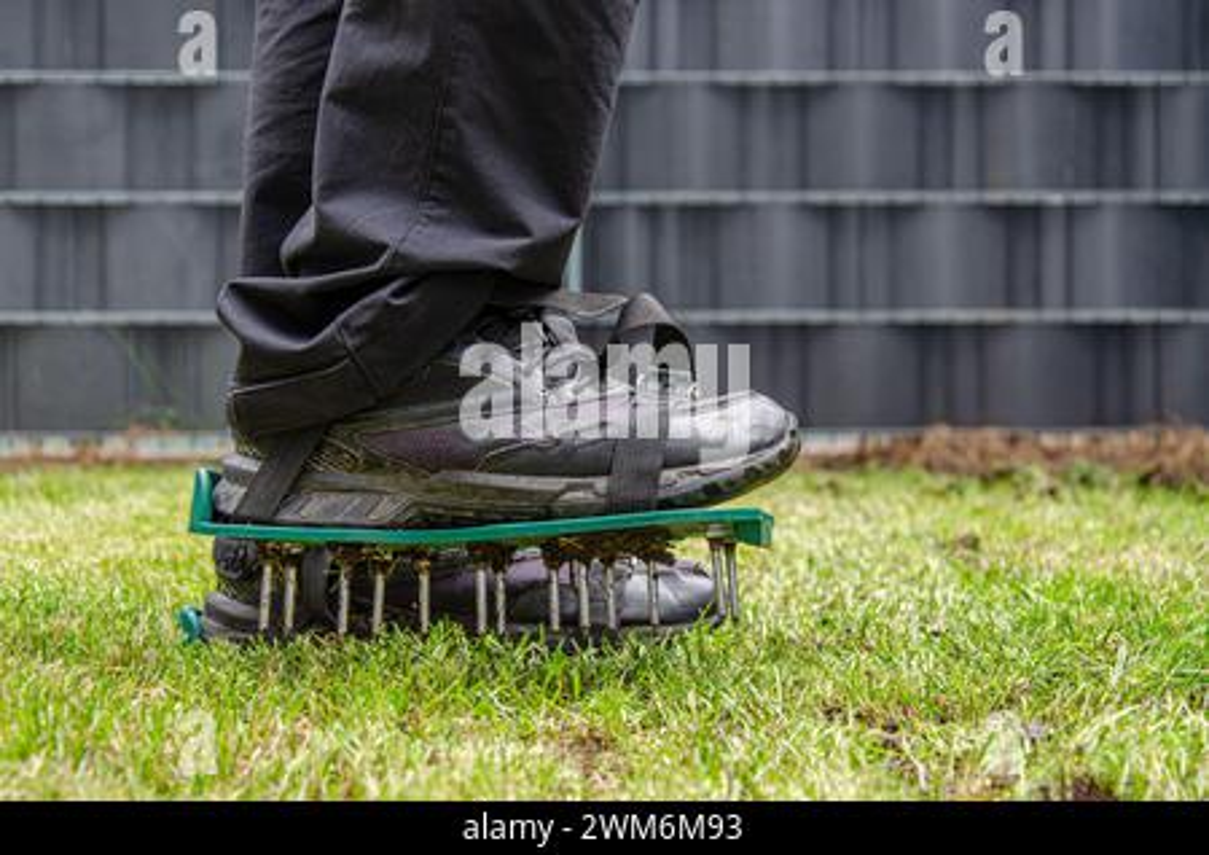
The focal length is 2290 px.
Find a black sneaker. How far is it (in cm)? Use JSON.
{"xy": [527, 453], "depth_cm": 116.8}
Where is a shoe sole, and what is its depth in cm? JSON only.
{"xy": [490, 493], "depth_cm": 117.1}
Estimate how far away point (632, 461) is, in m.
1.159
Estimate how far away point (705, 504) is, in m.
1.167
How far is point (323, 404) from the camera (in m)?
1.167
